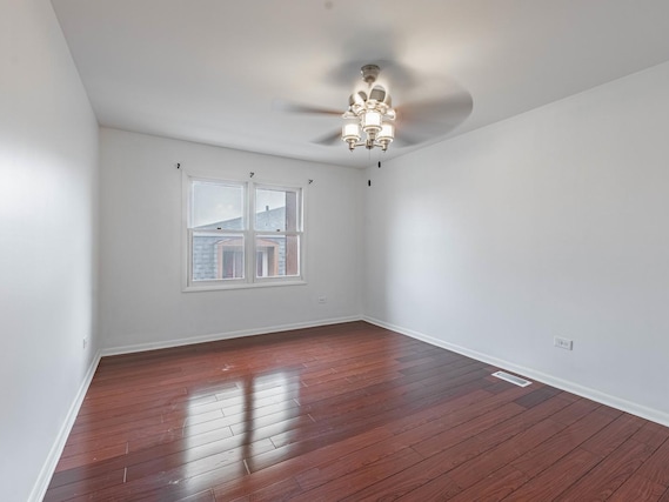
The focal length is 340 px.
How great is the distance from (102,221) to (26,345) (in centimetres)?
263

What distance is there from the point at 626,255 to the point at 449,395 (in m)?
1.75

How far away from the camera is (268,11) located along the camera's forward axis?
6.20ft

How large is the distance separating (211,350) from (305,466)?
2421mm

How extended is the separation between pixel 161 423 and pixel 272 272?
2692 millimetres

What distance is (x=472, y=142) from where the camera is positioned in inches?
145

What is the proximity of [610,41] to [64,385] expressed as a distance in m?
4.11

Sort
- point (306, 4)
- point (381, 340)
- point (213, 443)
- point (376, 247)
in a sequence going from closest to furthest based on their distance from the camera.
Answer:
point (306, 4), point (213, 443), point (381, 340), point (376, 247)

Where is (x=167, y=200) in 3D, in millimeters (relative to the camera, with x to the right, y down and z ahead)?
(-2007, -611, 4158)

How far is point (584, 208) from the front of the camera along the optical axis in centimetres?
274

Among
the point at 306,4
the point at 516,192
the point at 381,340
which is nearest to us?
the point at 306,4

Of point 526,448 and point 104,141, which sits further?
point 104,141

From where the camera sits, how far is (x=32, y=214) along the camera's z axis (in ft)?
5.45

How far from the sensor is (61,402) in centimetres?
220

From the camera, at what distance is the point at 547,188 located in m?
3.00

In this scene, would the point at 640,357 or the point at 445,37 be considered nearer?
the point at 445,37

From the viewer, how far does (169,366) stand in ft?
11.6

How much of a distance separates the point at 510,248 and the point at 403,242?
160 cm

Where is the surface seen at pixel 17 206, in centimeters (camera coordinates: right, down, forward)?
(-134, -19, 148)

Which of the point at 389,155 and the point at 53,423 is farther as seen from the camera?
the point at 389,155

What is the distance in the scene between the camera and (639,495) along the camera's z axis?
168 cm

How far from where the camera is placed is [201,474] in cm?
189

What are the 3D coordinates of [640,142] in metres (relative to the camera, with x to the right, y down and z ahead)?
(2.27, -0.80, 2.42)
